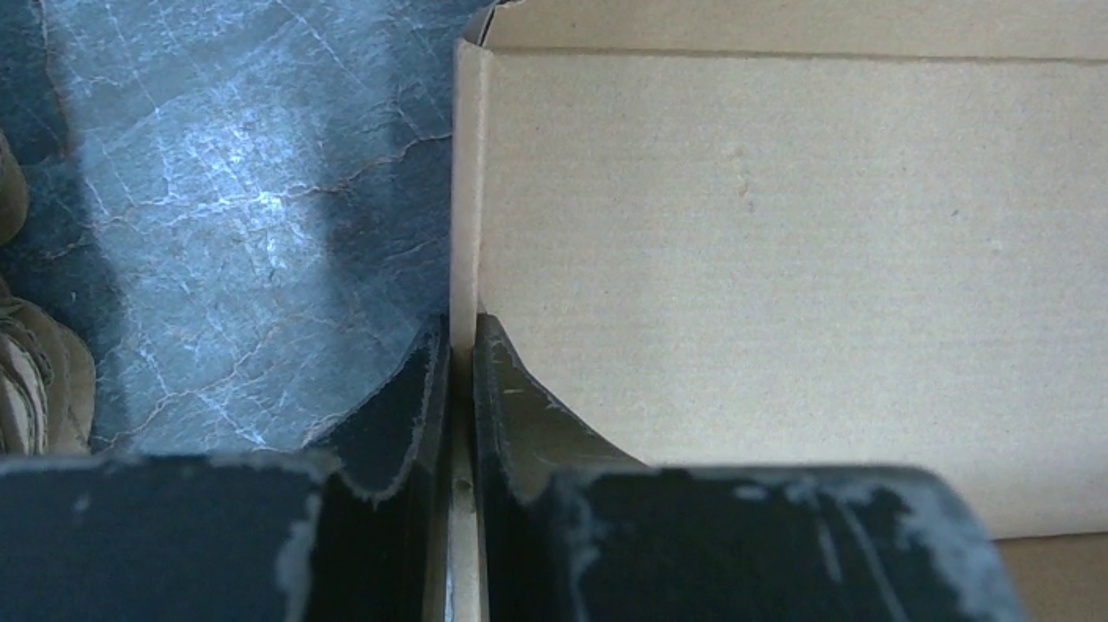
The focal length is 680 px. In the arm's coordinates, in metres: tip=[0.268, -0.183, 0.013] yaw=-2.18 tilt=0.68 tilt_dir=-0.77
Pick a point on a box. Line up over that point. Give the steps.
Box: at (791, 178)
Spot straight below the gripper: (461, 327)
Gap right in the image ~ 0.075 m
Gap up in the image ~ 0.031 m
Image right, in the arm's axes = (cos(yaw), sin(yaw)) = (cos(-2.18), sin(-2.18)) = (-0.572, -0.820)
Image up, in the arm's axes = (-sin(yaw), cos(yaw)) = (0.820, -0.572)
Move = gap right * image right + gap up * image up = 0.075 * (-0.572, -0.820) + 0.031 * (0.820, -0.572) = (-0.017, -0.079) m
Goal = tip + move = (0.268, -0.183) + (-0.017, -0.079) = (0.251, -0.262) m
Distance to move = sqrt((-0.017)**2 + (-0.079)**2) = 0.081 m
Lined up to begin with (within 0.02 m)? 0.081 >= 0.02, so no
